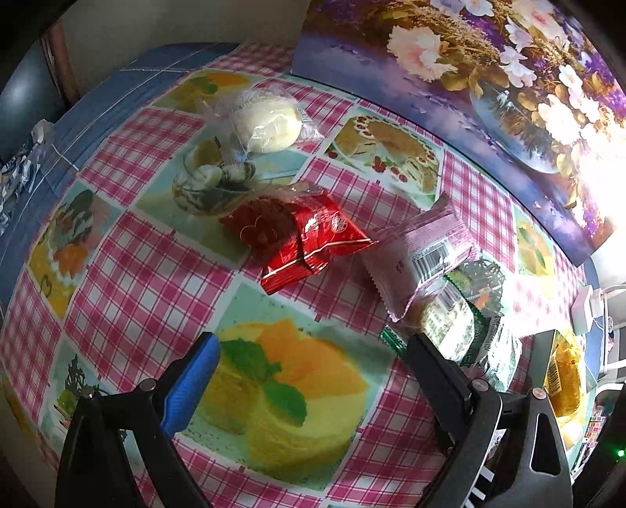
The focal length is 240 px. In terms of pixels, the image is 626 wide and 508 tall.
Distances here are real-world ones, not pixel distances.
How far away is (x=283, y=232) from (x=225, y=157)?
0.11 meters

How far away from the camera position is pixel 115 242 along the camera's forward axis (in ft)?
0.48

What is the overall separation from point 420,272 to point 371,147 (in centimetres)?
14.7

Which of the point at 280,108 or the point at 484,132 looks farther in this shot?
the point at 484,132

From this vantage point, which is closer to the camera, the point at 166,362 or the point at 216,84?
the point at 166,362

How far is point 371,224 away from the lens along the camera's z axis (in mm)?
183

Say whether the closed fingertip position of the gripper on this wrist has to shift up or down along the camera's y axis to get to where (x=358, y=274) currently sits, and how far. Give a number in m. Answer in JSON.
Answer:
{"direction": "up", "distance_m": 0.030}

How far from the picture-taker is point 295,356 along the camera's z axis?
142 millimetres

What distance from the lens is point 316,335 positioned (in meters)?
0.15

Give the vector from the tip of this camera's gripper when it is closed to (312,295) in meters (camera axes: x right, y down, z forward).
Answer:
(0.001, -0.017, 0.027)

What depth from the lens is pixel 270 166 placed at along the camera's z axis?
18.8 cm

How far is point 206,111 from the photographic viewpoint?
0.544 ft

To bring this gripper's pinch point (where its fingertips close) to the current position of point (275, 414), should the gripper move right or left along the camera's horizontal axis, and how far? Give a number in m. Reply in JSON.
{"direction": "left", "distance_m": 0.022}

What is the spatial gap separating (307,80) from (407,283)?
0.29 m

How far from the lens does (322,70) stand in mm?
234

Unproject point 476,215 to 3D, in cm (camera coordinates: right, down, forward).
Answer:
(17.6, -5.6, 20.8)

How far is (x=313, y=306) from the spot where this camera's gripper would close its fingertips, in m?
0.03

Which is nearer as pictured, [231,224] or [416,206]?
[231,224]

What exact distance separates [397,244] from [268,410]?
5.16 inches

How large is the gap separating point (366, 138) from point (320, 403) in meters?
0.24

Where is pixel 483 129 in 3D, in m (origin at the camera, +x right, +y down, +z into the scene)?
(0.215, -0.173, 0.204)

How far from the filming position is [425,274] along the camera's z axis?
0.14 m

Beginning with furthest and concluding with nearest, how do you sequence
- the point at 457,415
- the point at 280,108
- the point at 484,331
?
the point at 280,108, the point at 484,331, the point at 457,415

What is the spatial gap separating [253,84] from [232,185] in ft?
0.58

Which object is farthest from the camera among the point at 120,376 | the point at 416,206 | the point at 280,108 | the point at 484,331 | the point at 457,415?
the point at 416,206

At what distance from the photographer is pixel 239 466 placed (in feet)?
0.36

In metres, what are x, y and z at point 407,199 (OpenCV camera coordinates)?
(0.085, -0.061, 0.196)
